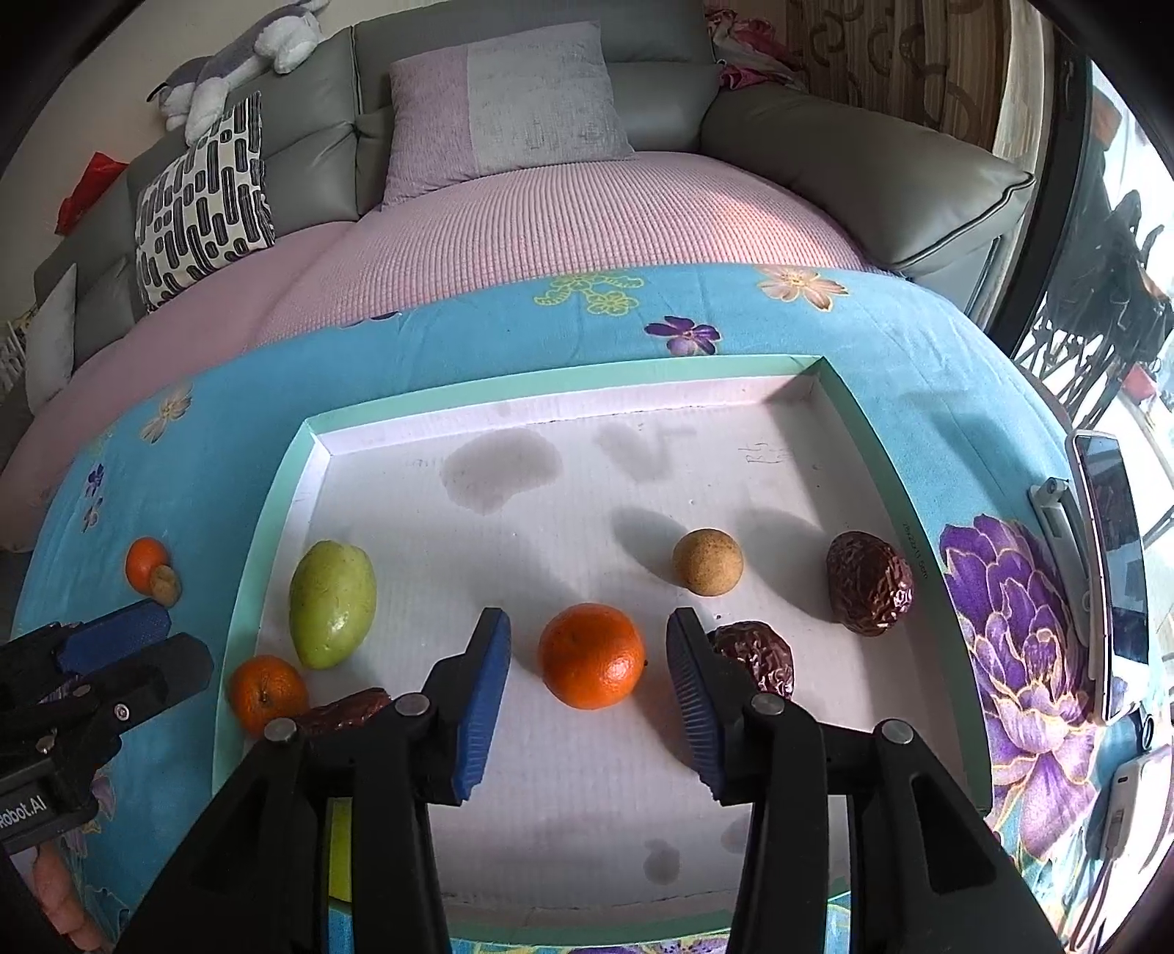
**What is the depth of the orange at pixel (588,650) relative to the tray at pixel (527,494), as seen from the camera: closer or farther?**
Closer

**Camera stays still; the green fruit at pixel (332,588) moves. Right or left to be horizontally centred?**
Right

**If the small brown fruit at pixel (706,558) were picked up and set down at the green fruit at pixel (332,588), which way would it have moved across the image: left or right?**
Left

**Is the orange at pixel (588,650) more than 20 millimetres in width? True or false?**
True

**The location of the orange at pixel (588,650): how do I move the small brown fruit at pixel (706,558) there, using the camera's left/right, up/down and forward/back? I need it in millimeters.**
43 millimetres to the left, 26 millimetres down, 24 millimetres back

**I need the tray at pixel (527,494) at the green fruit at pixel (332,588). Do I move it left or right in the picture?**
Left

